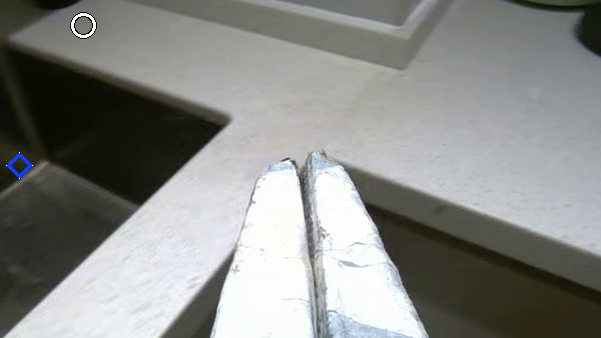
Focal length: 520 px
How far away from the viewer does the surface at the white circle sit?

27 in from the camera.

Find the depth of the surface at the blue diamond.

I'd estimate 30 in.

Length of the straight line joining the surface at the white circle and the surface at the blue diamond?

Best guess: 10 in.

